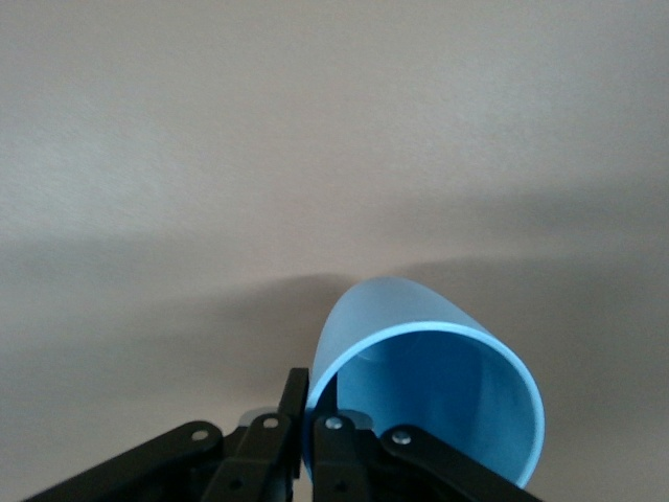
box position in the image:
not in the image
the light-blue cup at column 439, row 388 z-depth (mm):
202
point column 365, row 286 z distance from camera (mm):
228
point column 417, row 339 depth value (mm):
248
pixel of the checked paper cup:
checked paper cup not found
